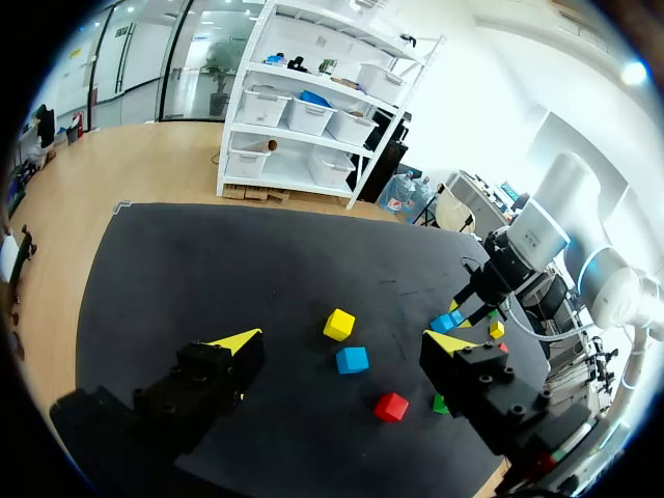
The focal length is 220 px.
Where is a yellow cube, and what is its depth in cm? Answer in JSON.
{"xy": [337, 329], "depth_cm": 27.1}
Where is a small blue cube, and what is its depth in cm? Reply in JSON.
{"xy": [351, 358], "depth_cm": 25.0}
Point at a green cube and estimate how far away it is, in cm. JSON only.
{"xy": [441, 409], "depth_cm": 24.7}
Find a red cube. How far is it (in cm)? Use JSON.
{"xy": [390, 409], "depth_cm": 21.7}
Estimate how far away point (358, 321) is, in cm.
32.8
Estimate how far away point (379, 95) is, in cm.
117.5
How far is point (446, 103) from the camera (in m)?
1.982
